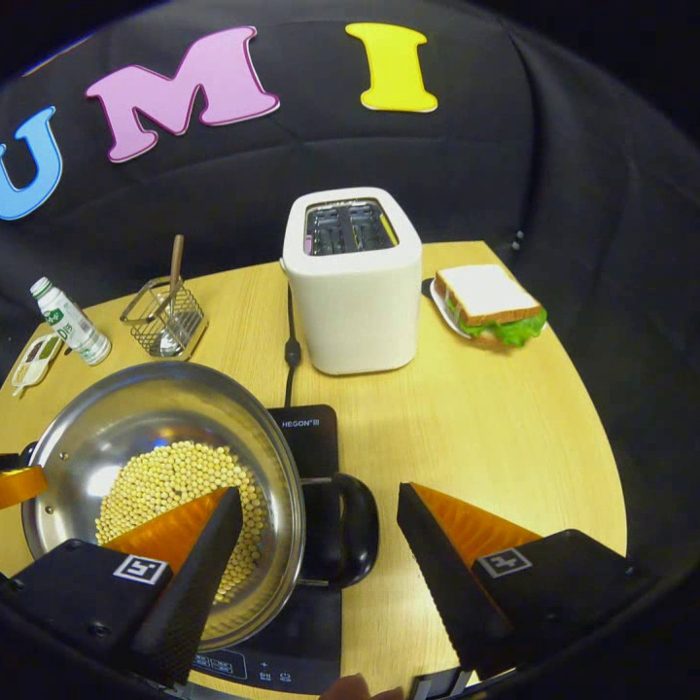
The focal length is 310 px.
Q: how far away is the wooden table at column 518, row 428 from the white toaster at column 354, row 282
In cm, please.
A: 23.2
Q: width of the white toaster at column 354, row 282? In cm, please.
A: 11.1
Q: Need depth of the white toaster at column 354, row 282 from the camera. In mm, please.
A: 237
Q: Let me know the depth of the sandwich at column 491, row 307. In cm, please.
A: 30.2
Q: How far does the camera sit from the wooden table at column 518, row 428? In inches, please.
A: 10.3
